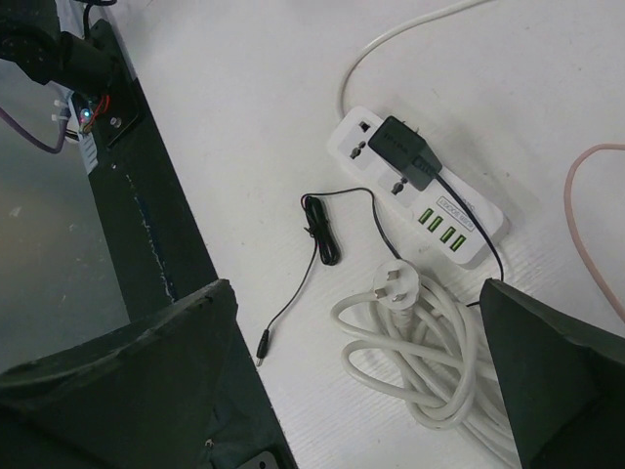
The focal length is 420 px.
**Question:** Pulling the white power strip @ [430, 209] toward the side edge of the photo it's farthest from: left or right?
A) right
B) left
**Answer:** B

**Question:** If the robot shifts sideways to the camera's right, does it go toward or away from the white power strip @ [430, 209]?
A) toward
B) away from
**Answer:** A

